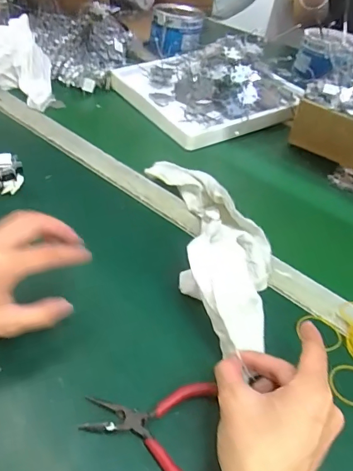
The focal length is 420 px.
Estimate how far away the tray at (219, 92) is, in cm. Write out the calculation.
Opposite edges: (123, 98), (289, 49)
Physical span: about 29.7 cm
Span in the image = sqrt((289 - 123)^2 + (98 - 49)^2) = 173 px
Depth = focal length * physical span / span in the image = 420 * 29.7 / 173 = 72.1 cm
